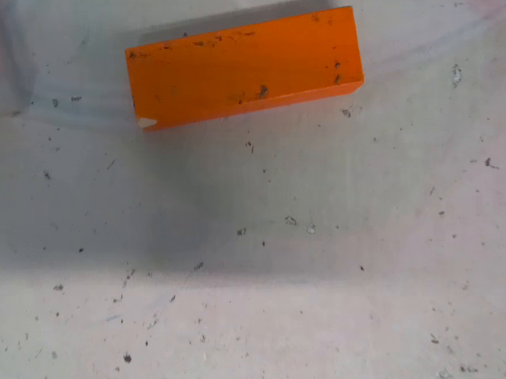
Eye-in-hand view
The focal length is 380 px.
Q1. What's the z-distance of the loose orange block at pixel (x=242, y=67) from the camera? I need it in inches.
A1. 5.9

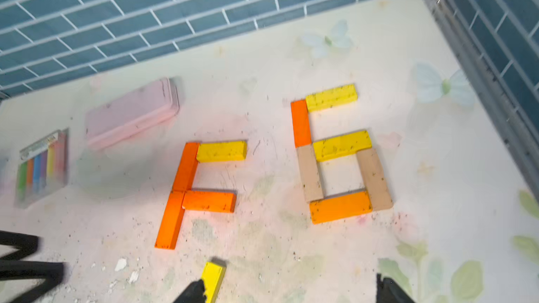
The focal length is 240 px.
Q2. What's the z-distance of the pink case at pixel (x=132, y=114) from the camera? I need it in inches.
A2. 19.3

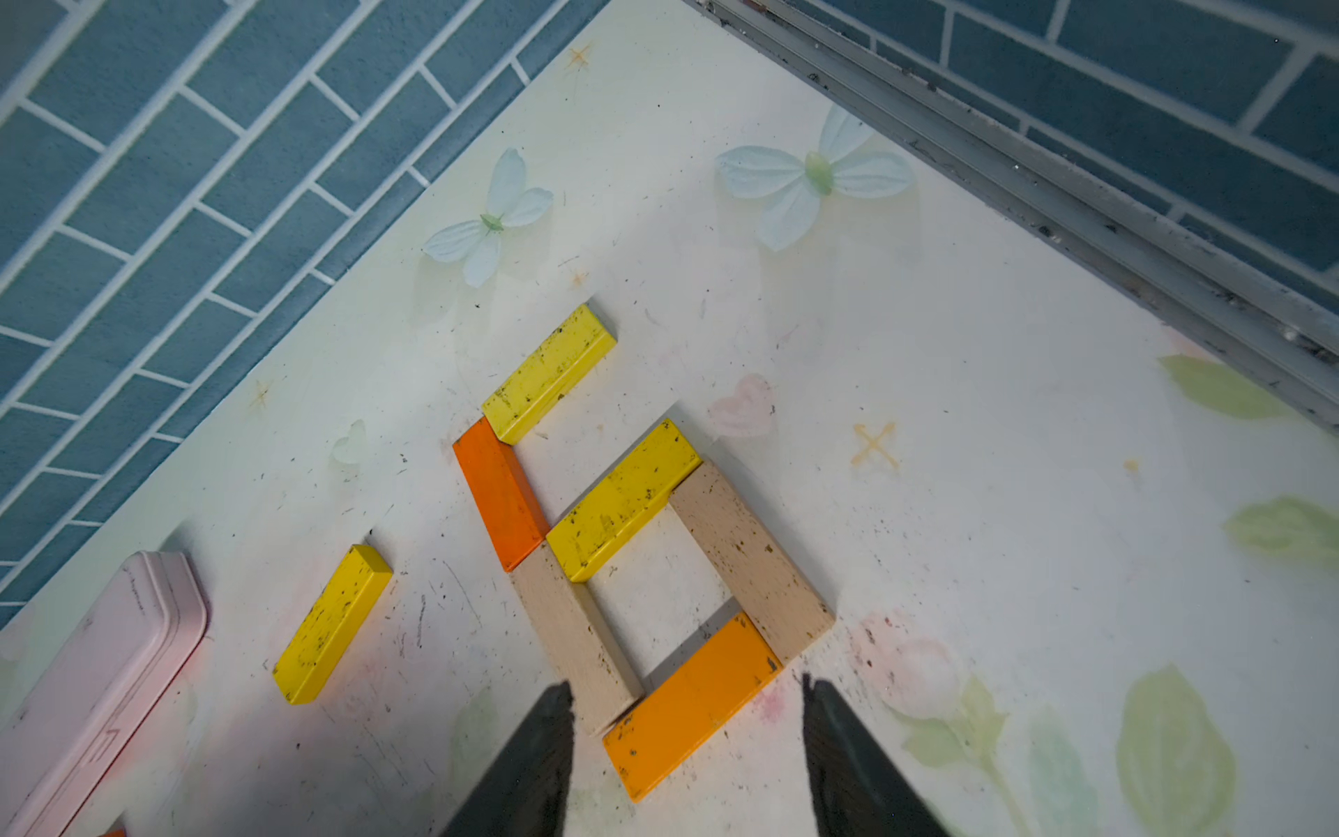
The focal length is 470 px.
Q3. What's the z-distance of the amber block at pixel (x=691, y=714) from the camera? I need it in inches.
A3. 8.2

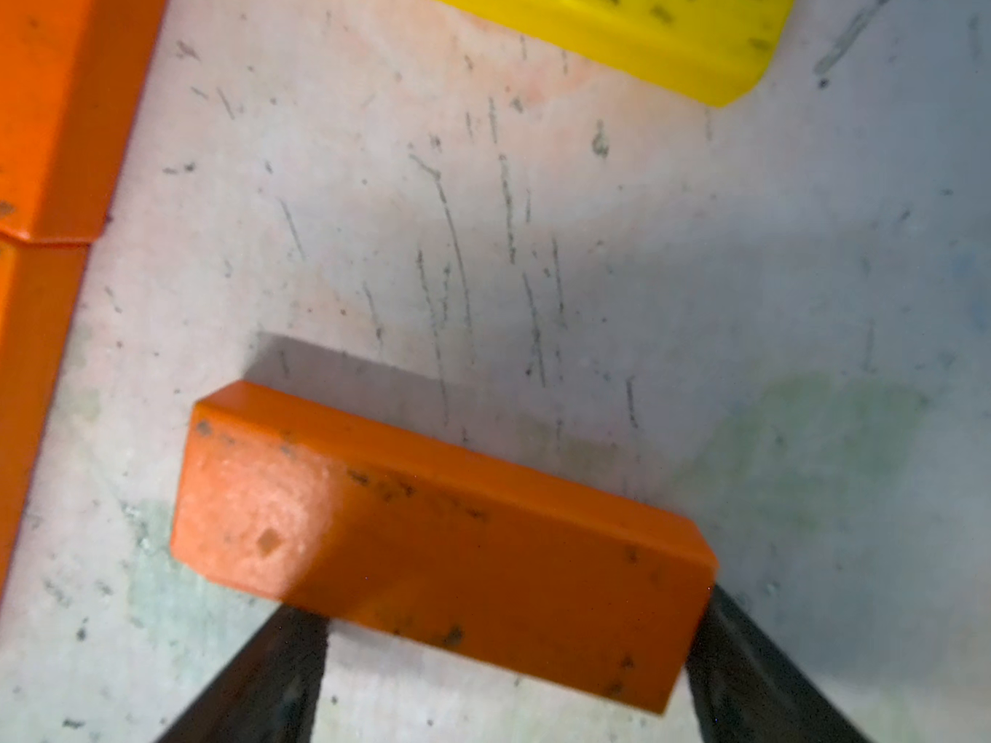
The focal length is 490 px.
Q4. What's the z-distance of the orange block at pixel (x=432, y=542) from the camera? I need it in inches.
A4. 3.1

